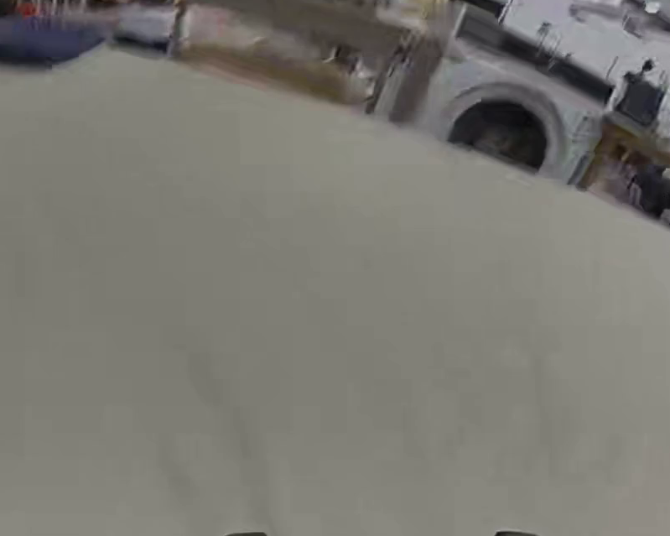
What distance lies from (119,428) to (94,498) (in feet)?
0.155

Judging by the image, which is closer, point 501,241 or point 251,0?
point 501,241

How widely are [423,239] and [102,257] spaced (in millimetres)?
350

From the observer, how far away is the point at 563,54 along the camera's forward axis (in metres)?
1.337

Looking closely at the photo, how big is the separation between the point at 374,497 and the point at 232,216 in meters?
0.307

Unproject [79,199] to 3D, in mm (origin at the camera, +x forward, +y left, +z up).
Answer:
(416, 243, 70)

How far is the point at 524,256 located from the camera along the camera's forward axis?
60.4cm

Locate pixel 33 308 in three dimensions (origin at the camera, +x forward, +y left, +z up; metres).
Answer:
(0.294, 0.212, -0.022)

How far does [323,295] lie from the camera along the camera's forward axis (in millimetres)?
408

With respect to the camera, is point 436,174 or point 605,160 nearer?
point 436,174

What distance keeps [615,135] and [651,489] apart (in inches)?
61.39

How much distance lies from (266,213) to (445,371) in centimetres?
24.5

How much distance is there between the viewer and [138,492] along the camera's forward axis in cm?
21.9

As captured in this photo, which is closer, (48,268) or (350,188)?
(48,268)

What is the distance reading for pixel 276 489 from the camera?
24.7 centimetres

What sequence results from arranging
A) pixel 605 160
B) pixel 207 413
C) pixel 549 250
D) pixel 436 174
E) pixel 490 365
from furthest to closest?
pixel 605 160 > pixel 436 174 > pixel 549 250 > pixel 490 365 > pixel 207 413

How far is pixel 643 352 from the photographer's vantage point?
49.5cm

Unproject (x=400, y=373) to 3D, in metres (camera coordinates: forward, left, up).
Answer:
(0.356, -0.050, -0.080)

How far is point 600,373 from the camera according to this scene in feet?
1.418

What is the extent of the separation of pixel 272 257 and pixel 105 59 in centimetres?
68.8

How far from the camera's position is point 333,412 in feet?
1.008

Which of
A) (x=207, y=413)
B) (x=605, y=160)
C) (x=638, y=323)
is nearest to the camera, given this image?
(x=207, y=413)

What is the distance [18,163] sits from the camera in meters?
0.436
